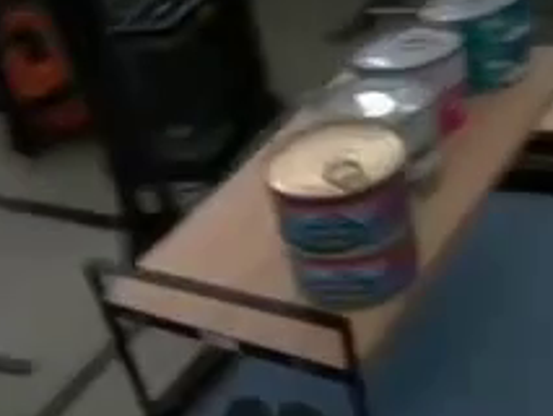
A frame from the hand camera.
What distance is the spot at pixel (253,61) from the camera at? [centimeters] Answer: About 287.4 centimetres
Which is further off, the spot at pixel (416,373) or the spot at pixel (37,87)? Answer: The spot at pixel (37,87)
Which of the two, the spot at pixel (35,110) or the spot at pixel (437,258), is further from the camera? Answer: The spot at pixel (35,110)
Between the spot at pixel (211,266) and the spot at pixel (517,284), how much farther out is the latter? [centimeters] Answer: About 15.0 centimetres
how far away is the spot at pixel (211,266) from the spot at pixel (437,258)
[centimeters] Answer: About 15.0 centimetres
